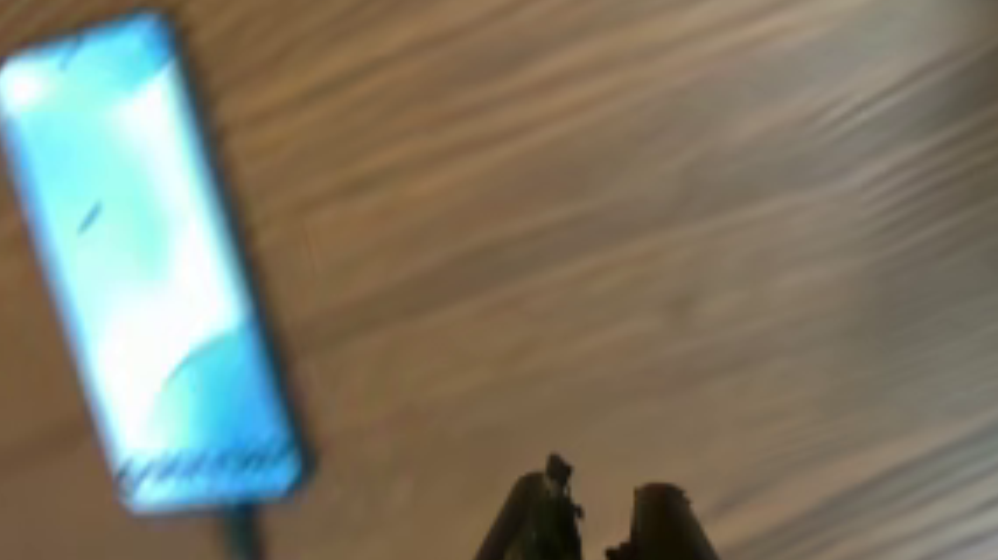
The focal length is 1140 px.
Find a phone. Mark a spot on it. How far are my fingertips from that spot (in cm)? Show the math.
Where the fingertips would meet: pixel (624, 538), depth ≈ 9.5 cm
Phone: pixel (96, 120), depth ≈ 35.8 cm
Forward = object depth - fingertip depth = 35.8 - 9.5 = 26.3 cm
Right of the fingertips ≈ -16.8 cm
Down from the fingertips ≈ -3.5 cm
Distance = sqrt(forward^2 + right^2 + down^2) = sqrt(26.3^2 + (-16.8)^2 + (-3.5)^2) = 31.4 cm
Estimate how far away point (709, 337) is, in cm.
31.8
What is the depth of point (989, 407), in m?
0.297
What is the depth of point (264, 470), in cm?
36.3
